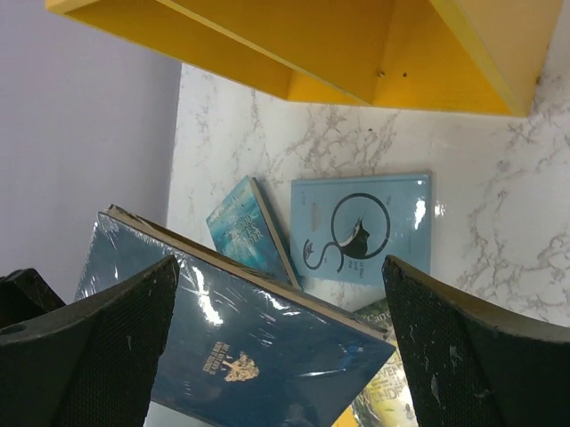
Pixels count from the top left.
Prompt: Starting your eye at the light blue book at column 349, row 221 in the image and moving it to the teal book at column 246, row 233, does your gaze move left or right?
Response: Left

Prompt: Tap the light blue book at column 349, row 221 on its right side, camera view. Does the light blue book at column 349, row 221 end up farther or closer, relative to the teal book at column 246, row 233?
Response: Closer

